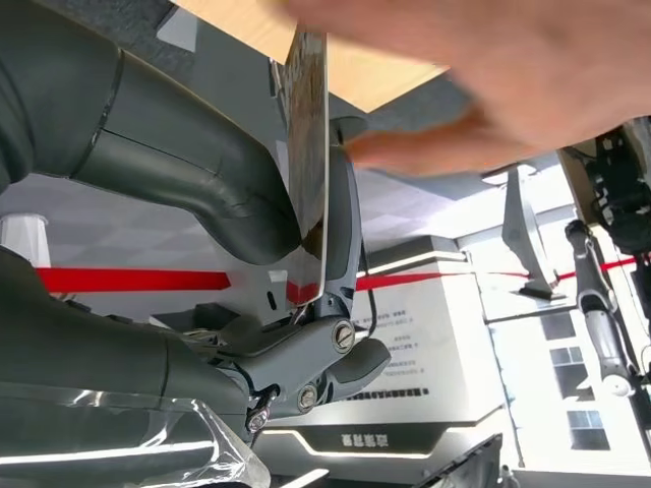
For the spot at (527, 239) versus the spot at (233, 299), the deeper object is the spot at (527, 239).
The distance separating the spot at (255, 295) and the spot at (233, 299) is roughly 0.07 metres.
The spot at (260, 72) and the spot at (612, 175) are 1.29 metres apart.
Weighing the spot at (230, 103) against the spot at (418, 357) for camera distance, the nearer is the spot at (230, 103).
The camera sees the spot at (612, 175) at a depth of 1.63 metres.
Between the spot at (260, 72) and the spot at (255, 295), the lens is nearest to the spot at (255, 295).
